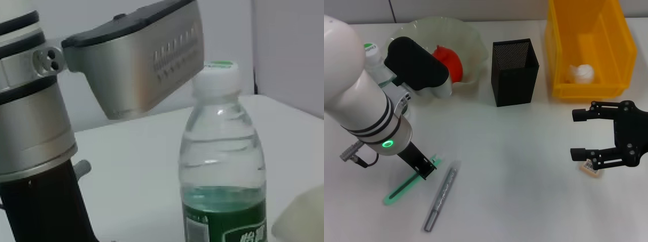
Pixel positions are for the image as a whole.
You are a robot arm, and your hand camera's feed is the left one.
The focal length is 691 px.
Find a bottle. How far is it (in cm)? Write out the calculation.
Position in the image: (224, 192)
Edge pixels: (180, 187), (266, 184)
Apparent size = sqrt((266 - 180)^2 + (187 - 184)^2) = 86 px
True size: about 5.9 cm
Distance = focal length * true size / apparent size = 691 * 5.9 / 86 = 47.4 cm
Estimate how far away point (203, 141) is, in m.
0.476
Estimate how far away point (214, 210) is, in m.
0.479
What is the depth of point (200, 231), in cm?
49.0
